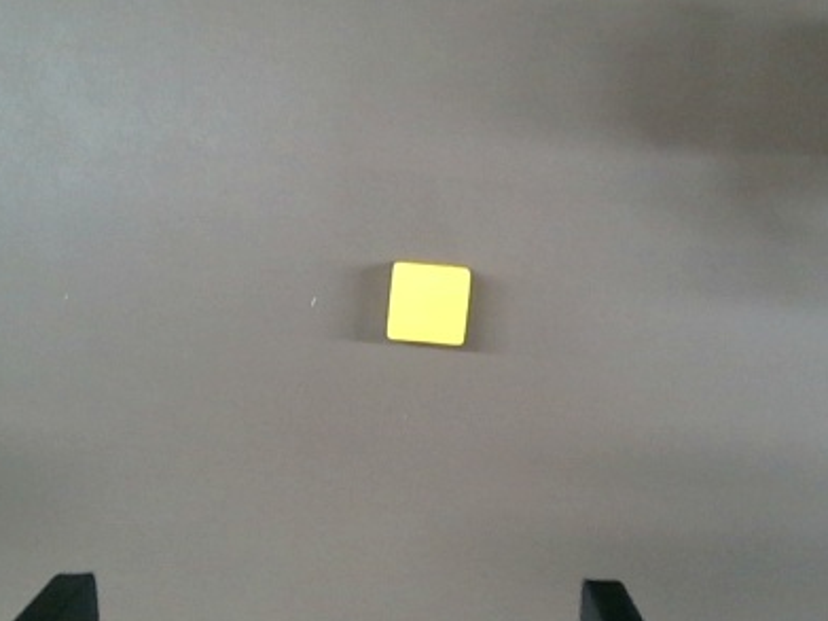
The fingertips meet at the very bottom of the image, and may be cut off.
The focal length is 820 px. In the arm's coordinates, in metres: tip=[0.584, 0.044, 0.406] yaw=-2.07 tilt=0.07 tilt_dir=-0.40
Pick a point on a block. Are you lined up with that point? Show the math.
Block: at (430, 293)
Spot straight below the gripper: (385, 361)
Gap right in the picture ≈ 0.031 m
Gap up in the picture ≈ 0.049 m
Picture right, in the arm's axes = (cos(yaw), sin(yaw)) = (cos(-2.07), sin(-2.07)) = (-0.479, -0.878)
Picture up, in the arm's axes = (-sin(yaw), cos(yaw)) = (0.878, -0.479)
Move = gap right * picture right + gap up * picture up = 0.031 * (-0.479, -0.878) + 0.049 * (0.878, -0.479) = (0.028, -0.051) m
Goal = tip + move = (0.584, 0.044) + (0.028, -0.051) = (0.612, -0.007) m
Length of the move = sqrt(0.028^2 + (-0.051)^2) = 0.058 m
Lined up (within 0.02 m)? 0.058 >= 0.02, so no
